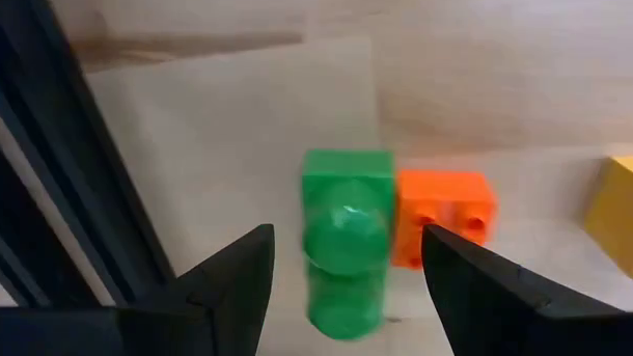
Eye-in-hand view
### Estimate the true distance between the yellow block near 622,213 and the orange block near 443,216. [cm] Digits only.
6.2

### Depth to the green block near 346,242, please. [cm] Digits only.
10.1

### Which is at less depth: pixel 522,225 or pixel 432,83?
pixel 432,83

